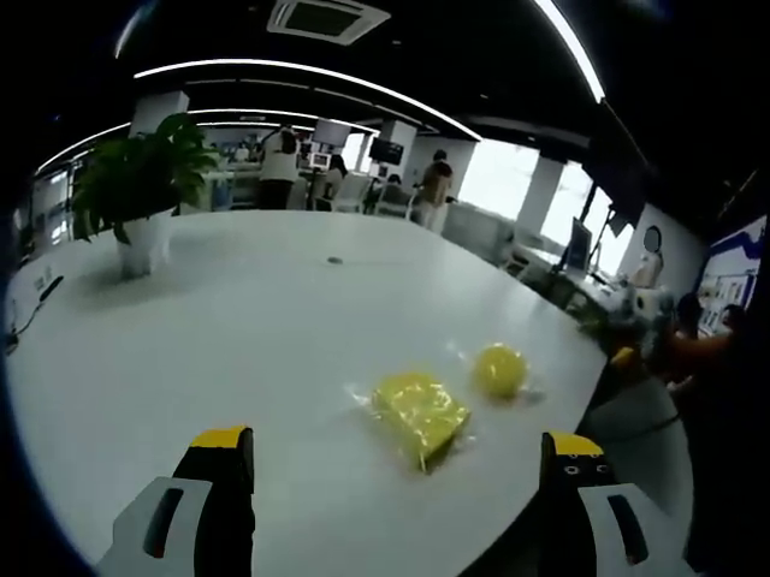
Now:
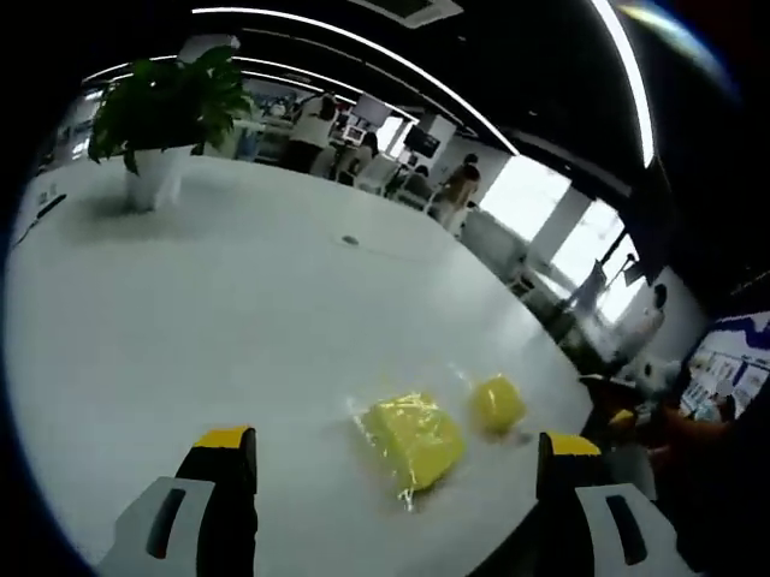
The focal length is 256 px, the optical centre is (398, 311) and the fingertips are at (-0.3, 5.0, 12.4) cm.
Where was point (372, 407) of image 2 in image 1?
[371, 389]
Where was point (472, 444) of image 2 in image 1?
[478, 411]
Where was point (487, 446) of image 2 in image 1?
[495, 411]
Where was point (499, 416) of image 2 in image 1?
[500, 381]
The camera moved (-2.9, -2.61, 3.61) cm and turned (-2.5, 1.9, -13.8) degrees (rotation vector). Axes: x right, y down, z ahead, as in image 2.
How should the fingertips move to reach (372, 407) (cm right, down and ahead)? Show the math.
Same point in image 1: (371, 389)
Lens distortion: small
Without the rotation = (371, 389) rotated by (2.5, -1.9, 13.8) degrees = (346, 368)
Shift in y = 368 - 407 = -39 px
Pixels from centre = 368 - 311 = 57 px
Depth = (focal length * move down - pixels from centre * move ahead) / shift = (256 * (-2.61) - 57 * 3.61) / (-39) = (-668.16 - 205.77) / (-39) = -873.93 / (-39) = 22.4 cm
Right of the camera ≈ -2.3 cm
Down from the camera ≈ 8.9 cm
From the fingertips = (right, down, depth) - fingertips = (-2.3, 8.9, 22.4) - (-0.3, 5.0, 12.4) = (-2.0, 3.9, 10.0) cm
Is that point where the fingertips would close? no
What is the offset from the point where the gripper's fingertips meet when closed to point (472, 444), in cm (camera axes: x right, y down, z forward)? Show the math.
Same point in image 1: (478, 411)
Lens distortion: too large to triangulate
Estimated depth ≈ 27.7 cm
Right of the camera ≈ 9.2 cm
Down from the camera ≈ 16.5 cm
From the fingertips = (right, down, depth) - fingertips = (9.2, 16.5, 27.7) - (-0.3, 5.0, 12.4) = (9.5, 11.5, 15.3) cm
Is that point where the fingertips would close? no
